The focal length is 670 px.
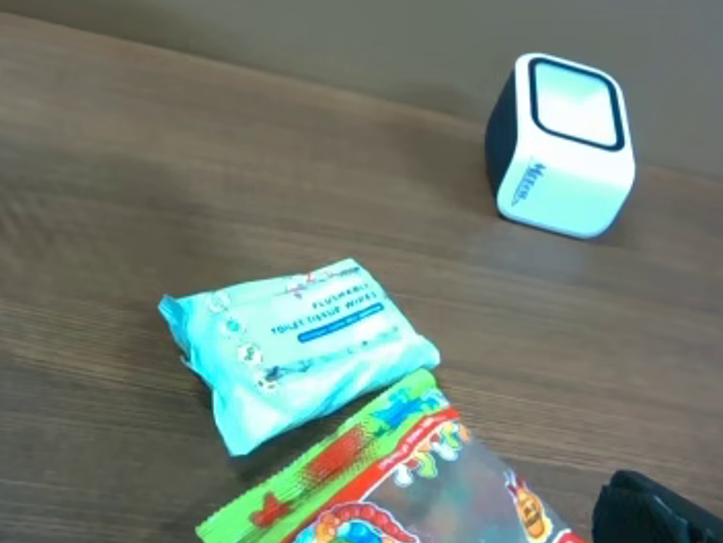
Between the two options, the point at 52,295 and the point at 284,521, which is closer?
the point at 284,521

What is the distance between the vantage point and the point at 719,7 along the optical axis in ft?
1.964

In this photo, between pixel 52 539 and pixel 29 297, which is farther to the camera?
pixel 29 297

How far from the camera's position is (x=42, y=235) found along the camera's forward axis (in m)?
0.339

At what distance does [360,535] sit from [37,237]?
22.9cm

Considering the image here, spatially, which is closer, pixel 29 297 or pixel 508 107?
pixel 29 297

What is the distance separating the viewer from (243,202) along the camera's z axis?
42.4 centimetres

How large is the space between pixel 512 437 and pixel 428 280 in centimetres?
11.5

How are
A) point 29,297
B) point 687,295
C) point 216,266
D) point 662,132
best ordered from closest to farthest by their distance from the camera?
point 29,297, point 216,266, point 687,295, point 662,132

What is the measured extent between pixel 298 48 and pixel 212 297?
351 millimetres

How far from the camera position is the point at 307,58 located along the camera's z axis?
590 millimetres

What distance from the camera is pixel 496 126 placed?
1.853ft

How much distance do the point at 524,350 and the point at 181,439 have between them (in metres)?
0.212

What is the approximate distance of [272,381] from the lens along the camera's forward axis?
11.16 inches

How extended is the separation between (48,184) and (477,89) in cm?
39.7

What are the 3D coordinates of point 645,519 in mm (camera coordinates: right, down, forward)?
(35, 31, 89)

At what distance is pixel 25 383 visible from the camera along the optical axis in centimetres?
26.8

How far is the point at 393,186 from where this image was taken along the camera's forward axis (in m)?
0.501

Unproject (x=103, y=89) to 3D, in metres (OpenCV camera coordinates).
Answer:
(-0.194, -0.138, 0.481)

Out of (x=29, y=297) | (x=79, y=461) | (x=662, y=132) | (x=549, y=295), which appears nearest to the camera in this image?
(x=79, y=461)

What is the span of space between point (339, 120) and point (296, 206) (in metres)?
0.148

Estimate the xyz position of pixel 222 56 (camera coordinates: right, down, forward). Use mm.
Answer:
(-124, -191, 582)

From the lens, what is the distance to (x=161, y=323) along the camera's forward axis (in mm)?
321
